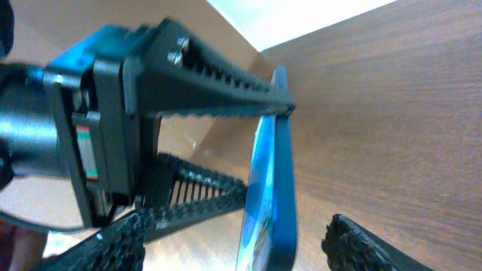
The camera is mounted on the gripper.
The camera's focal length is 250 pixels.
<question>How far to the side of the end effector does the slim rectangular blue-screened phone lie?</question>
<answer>Right by 0.8 centimetres</answer>
